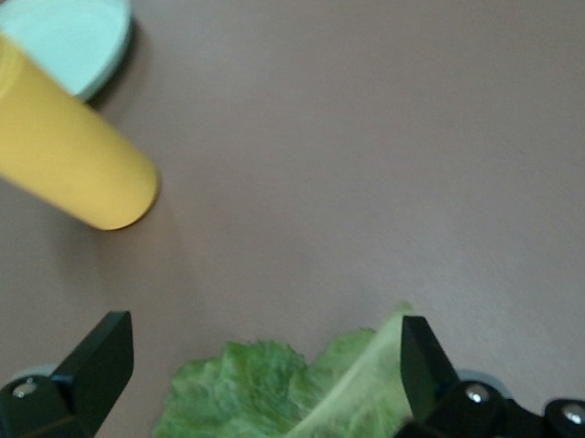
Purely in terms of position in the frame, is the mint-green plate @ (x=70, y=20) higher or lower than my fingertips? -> Higher
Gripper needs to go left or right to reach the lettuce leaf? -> Left
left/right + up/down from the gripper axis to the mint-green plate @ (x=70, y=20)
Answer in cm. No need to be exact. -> Left by 22 cm, then up by 17 cm
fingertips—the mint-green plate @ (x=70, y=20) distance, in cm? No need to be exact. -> 43 cm
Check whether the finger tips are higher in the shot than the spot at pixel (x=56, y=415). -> Yes
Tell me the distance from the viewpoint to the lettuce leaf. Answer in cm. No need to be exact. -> 25 cm
